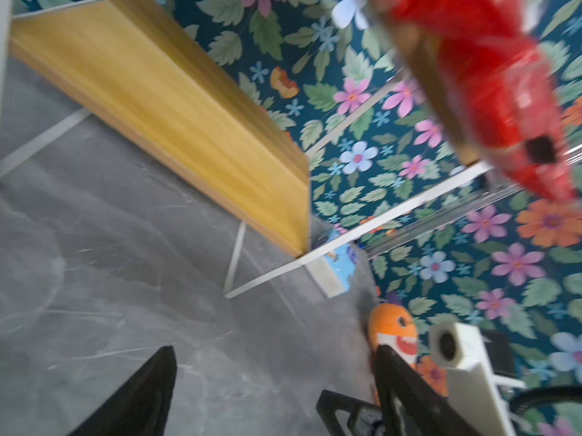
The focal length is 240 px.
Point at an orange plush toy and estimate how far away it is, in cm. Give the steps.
Position in the image: (392, 330)
Endpoints: (368, 328), (417, 337)
Span in the image = sqrt((417 - 368)^2 + (337 - 328)^2) = 50 px
True span ≈ 10.7 cm
Depth = focal length * true span / span in the image = 240 * 10.7 / 50 = 51.4 cm
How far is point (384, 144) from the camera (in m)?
0.575
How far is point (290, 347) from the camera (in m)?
0.415
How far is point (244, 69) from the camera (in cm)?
45.0
